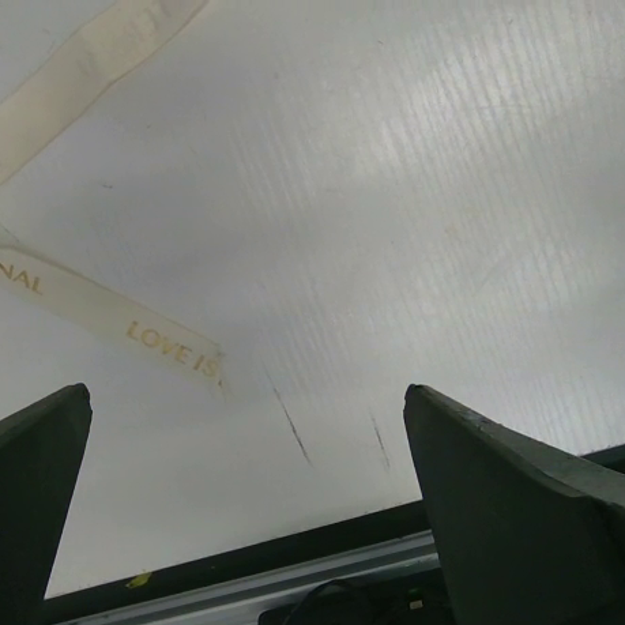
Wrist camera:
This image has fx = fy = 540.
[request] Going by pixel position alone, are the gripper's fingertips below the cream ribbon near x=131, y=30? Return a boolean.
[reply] True.
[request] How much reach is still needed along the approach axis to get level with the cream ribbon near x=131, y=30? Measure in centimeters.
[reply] 15.8 cm.
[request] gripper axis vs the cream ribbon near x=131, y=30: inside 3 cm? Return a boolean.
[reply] False
